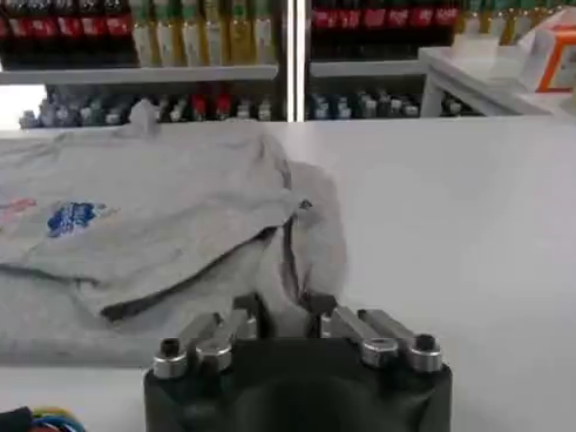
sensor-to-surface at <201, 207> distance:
31.9 cm.
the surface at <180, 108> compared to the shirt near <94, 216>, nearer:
The shirt near <94, 216>.
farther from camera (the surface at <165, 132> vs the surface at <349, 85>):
The surface at <349, 85>.
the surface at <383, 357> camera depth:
13.4 cm.
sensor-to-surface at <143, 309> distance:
22.6 cm.
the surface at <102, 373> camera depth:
19.8 cm.
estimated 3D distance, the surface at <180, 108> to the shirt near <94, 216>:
106.0 cm.
